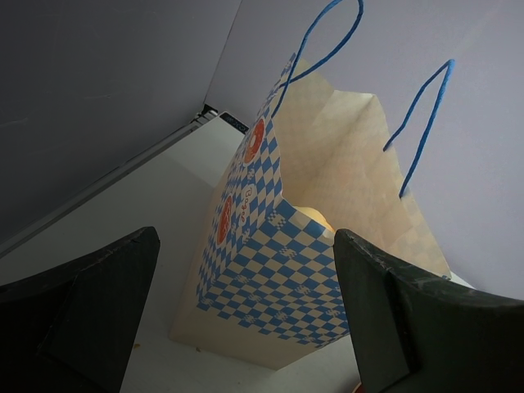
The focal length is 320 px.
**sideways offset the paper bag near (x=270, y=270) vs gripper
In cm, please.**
right 1.7 cm

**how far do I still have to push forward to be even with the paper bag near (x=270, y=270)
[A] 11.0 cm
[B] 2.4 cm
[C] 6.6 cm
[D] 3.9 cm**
D

